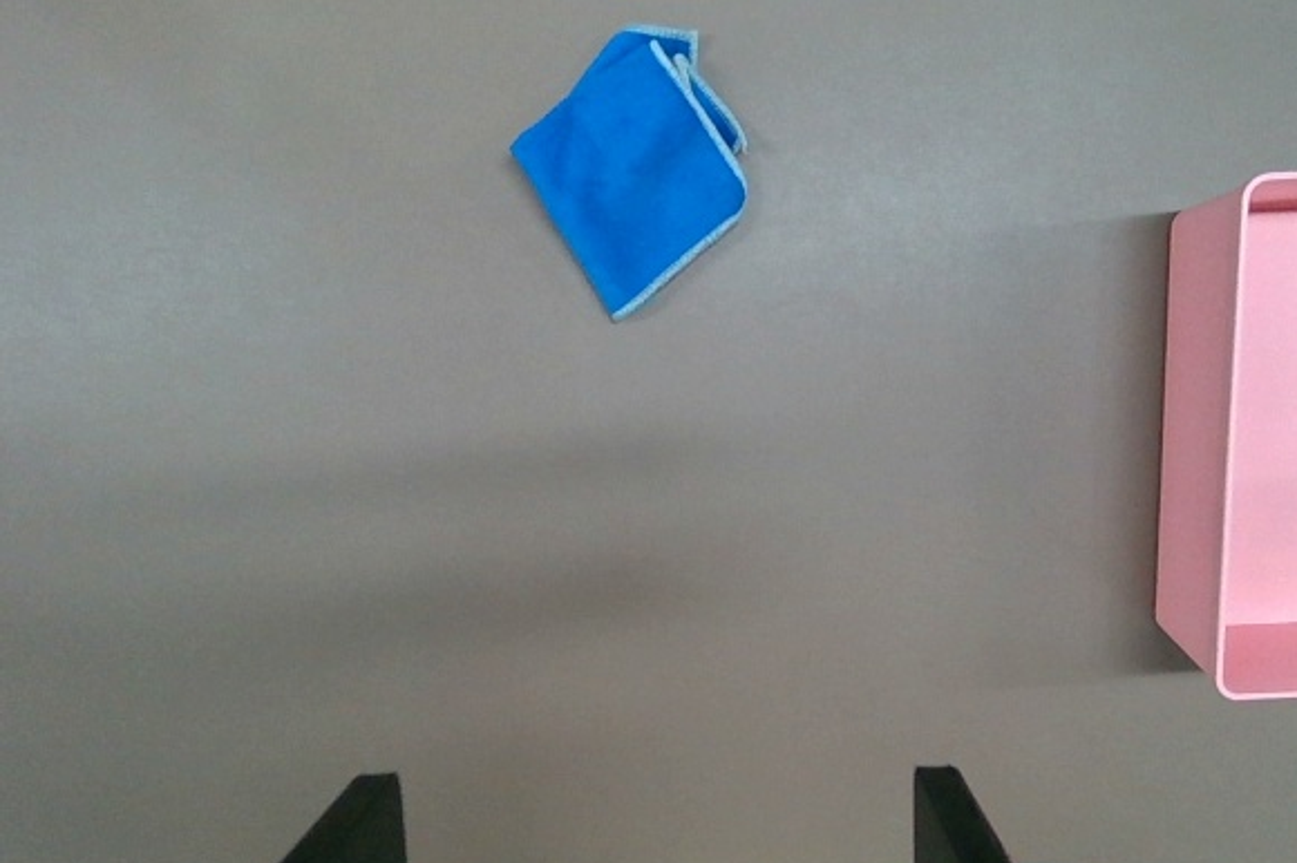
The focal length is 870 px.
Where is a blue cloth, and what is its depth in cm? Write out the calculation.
Position in the image: (631, 168)
Opposite edges: (586, 68), (701, 254)
Span in the image = sqrt((701 - 586)^2 + (254 - 68)^2) = 219 px
True span: about 14.3 cm
Distance from the camera = focal length * true span / span in the image = 870 * 14.3 / 219 = 56.8 cm
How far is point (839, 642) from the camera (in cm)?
64.7
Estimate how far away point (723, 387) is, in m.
0.616
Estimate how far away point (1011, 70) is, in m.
0.574
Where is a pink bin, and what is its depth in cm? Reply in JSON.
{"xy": [1195, 439], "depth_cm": 56.5}
